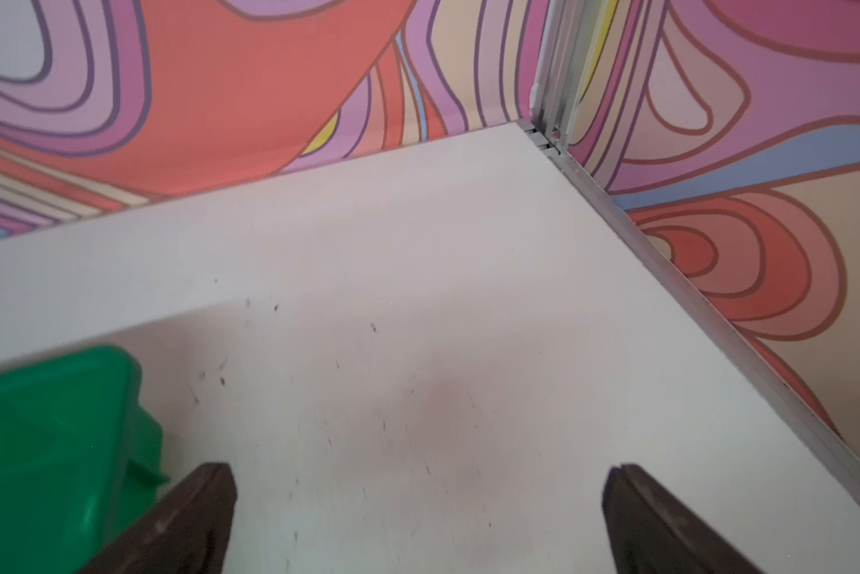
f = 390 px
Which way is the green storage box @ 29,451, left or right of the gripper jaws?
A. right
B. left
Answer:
B.
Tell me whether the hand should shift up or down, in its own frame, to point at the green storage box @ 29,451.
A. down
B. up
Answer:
A.
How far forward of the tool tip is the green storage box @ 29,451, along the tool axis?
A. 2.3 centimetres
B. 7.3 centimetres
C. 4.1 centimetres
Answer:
B.
